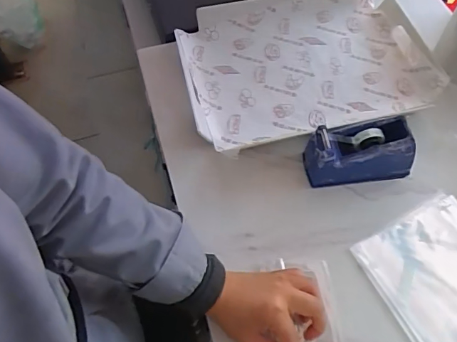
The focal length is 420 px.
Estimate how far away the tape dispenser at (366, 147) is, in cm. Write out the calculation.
Endpoints: (302, 159), (416, 145)
Physical size ≈ 15.2 cm
Size in pixels = sqrt((416 - 302)^2 + (159 - 145)^2) = 115 px
Depth = focal length * physical size / size in pixels = 420 * 15.2 / 115 = 55.5 cm
